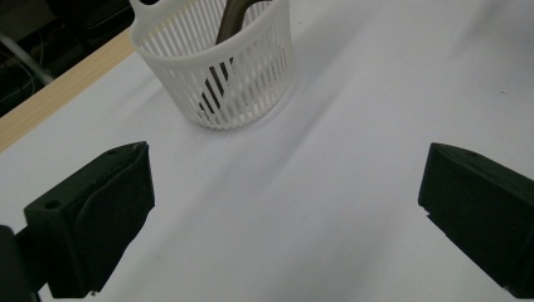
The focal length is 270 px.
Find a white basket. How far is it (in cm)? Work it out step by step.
Location: (175, 28)
Opposite edges: (147, 64), (292, 64)
Size in the image = 292 - 147 = 145 px
Real size ≈ 12.5 cm
Depth = focal length · real size / size in the image = 270 · 12.5 / 145 = 23.3 cm
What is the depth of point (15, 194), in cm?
24.8
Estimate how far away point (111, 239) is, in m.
0.07
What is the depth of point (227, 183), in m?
0.22
